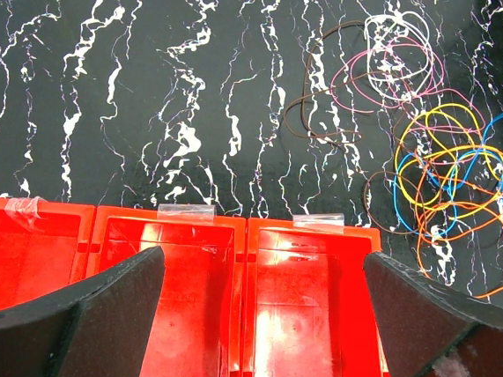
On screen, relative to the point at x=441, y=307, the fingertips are higher.
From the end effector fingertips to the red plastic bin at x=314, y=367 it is 9.1 inches.
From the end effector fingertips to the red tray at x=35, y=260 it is 11.0 inches.
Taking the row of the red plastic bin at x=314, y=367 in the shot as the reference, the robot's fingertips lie above it.
